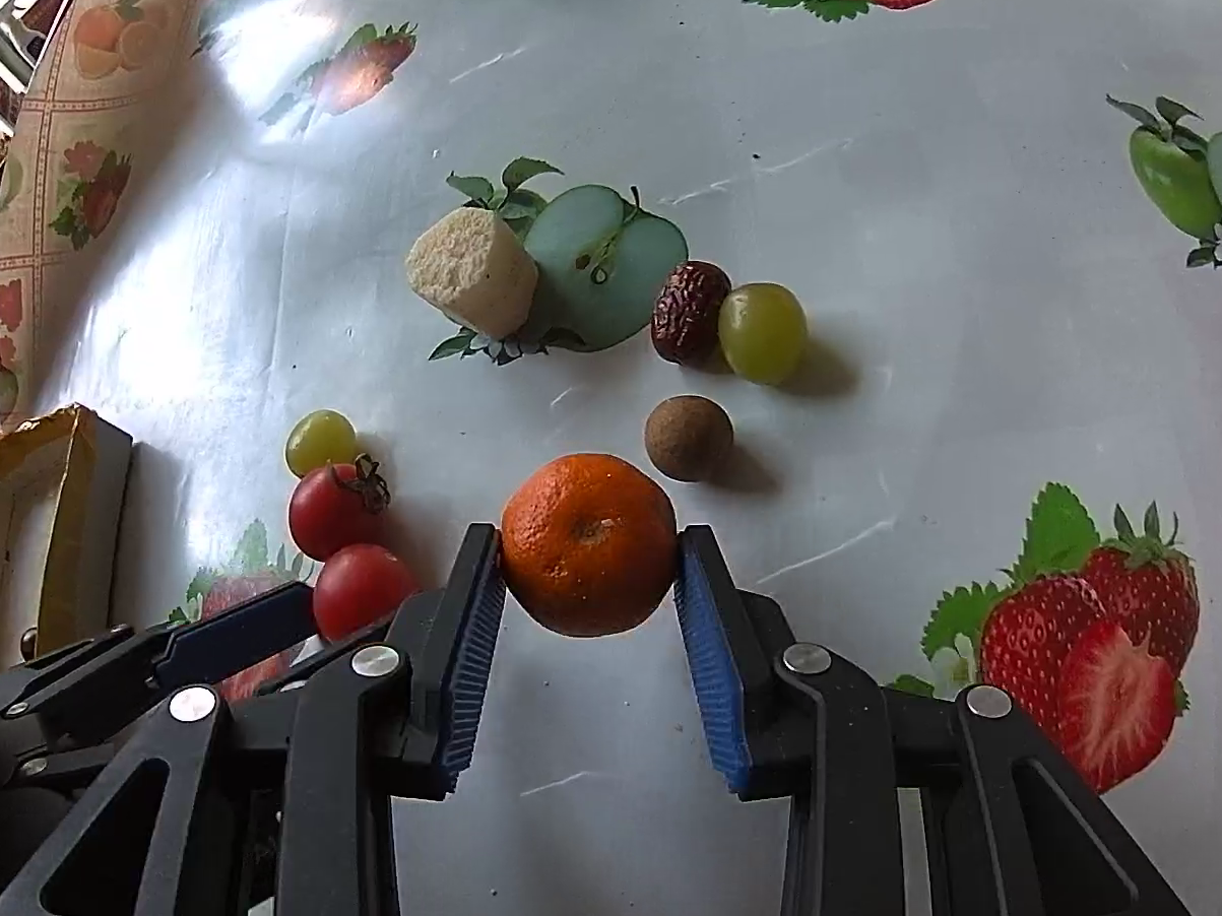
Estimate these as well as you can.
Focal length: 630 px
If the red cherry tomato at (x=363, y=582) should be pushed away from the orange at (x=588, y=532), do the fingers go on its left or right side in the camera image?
Right
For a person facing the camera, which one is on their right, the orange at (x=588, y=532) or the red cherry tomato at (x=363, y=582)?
The red cherry tomato
